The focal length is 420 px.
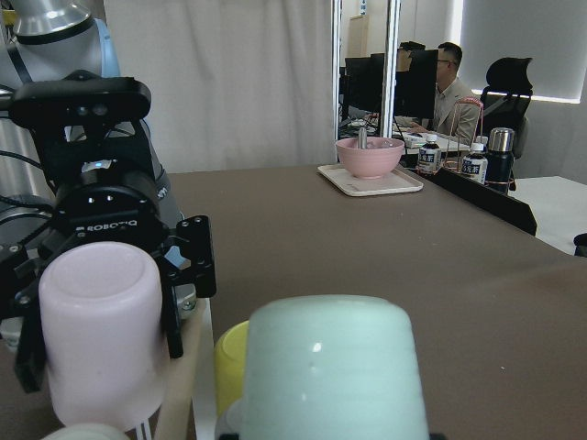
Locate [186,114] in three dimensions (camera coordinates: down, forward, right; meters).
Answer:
(-0.459, 1.861, -0.474)

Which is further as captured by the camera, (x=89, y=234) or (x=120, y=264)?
(x=89, y=234)

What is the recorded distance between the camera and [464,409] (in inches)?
16.54

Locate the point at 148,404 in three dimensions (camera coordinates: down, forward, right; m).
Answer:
(0.104, 0.237, -0.082)

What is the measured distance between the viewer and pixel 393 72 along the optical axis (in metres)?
1.34

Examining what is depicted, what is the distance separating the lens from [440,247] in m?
0.78

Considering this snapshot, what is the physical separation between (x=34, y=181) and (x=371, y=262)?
1.673 feet

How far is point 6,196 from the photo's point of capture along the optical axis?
426 millimetres

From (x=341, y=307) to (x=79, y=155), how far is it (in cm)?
23.7

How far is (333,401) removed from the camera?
0.376ft

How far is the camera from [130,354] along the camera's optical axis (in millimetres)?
222

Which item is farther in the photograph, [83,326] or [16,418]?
[16,418]

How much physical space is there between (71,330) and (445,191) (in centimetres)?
104.1

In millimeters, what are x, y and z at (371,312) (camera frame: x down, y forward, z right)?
(28, 128, 23)

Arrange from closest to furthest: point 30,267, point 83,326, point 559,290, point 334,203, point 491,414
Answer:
point 83,326
point 30,267
point 491,414
point 559,290
point 334,203

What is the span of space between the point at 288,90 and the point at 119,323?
1.80 meters

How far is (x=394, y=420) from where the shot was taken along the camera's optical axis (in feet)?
0.36

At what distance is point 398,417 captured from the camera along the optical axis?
11.2cm

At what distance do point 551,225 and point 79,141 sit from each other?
1164 mm

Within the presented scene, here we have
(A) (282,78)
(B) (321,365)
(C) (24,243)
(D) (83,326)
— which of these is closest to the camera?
(B) (321,365)

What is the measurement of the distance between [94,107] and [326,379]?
0.769ft

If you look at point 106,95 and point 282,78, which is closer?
point 106,95

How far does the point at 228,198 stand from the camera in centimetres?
109.0
